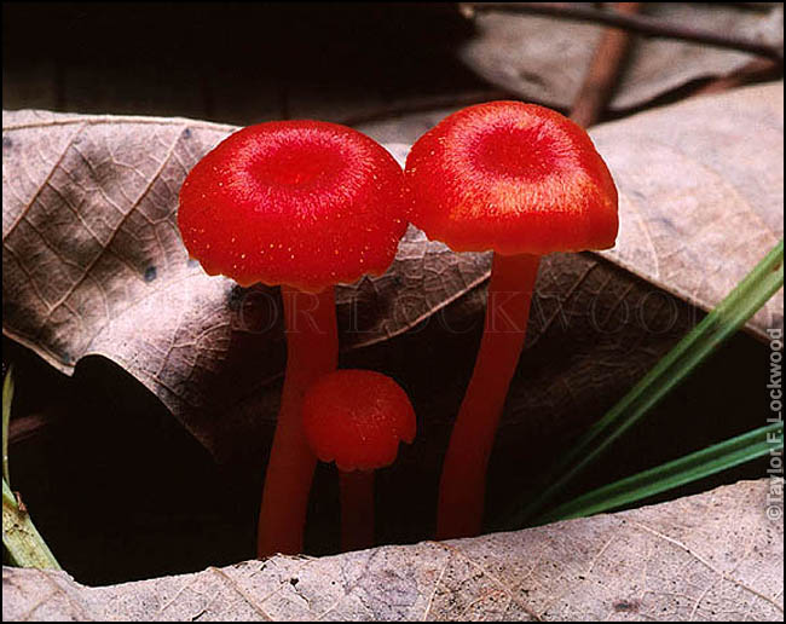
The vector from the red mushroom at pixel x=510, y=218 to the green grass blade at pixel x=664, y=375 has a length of 3.3 centimeters.
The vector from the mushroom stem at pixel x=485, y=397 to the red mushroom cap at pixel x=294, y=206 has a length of 2.8 centimeters.
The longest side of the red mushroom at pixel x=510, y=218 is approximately 3.6 centimeters.
